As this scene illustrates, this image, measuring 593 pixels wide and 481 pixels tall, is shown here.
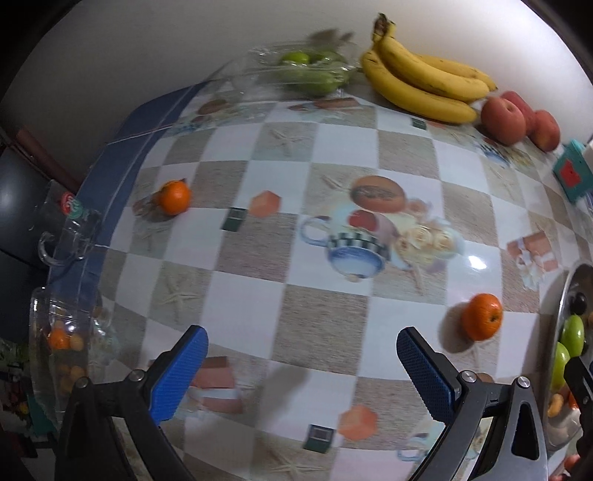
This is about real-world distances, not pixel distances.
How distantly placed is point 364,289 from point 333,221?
0.205 feet

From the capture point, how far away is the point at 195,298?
7.32 inches

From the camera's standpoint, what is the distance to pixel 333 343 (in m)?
0.16

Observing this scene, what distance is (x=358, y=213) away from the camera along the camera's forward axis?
0.19m

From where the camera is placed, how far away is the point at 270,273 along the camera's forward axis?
0.603ft

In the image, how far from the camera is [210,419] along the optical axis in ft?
0.48

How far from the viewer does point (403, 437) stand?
0.12 meters

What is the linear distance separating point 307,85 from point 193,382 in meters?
0.36

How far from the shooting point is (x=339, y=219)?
0.19 metres

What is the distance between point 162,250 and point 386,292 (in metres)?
0.22

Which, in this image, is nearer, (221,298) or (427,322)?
(427,322)

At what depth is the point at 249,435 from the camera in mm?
141

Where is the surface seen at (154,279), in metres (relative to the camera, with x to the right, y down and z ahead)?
(-0.149, 0.020, 0.198)

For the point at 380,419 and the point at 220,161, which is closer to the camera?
the point at 380,419

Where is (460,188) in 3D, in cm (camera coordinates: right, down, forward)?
(16.3, -7.3, 18.2)

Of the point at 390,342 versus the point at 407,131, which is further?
the point at 407,131

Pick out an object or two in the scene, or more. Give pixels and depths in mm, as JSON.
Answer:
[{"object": "table", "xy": [334, 155], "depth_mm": 212}]

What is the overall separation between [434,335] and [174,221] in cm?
27.0
